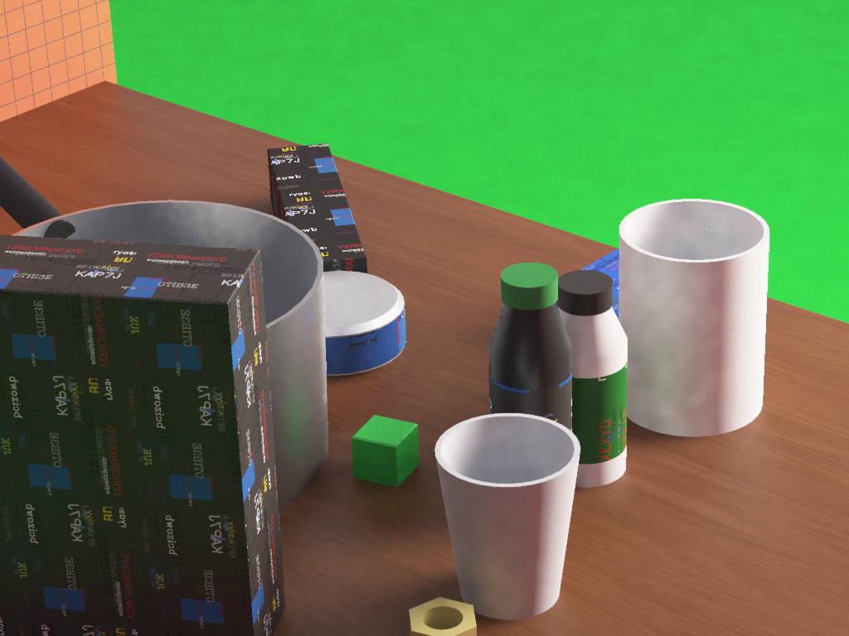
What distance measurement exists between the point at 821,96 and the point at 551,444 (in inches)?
118.79

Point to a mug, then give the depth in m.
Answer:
[694,315], 1.301 m

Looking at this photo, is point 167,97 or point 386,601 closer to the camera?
point 386,601

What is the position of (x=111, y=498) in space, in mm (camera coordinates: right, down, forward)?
(-150, 86, 1114)

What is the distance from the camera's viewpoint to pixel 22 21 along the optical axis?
1.786m

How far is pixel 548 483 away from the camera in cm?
113.6

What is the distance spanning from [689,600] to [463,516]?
0.427 feet

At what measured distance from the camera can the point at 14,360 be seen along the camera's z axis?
3.572 ft

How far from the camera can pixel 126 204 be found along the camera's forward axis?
4.498ft

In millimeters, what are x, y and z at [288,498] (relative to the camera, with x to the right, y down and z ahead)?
(-75, 99, 1284)

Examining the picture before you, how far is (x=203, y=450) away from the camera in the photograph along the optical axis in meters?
1.091

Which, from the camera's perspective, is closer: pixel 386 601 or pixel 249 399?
pixel 249 399

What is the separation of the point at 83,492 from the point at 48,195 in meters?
0.589

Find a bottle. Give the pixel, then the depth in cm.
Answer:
(596, 375), 125.9 cm

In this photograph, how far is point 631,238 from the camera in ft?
4.422

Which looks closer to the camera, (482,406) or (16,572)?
(16,572)

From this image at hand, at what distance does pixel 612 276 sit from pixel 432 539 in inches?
11.05

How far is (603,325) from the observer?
1.255 meters

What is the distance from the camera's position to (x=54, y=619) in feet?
3.788
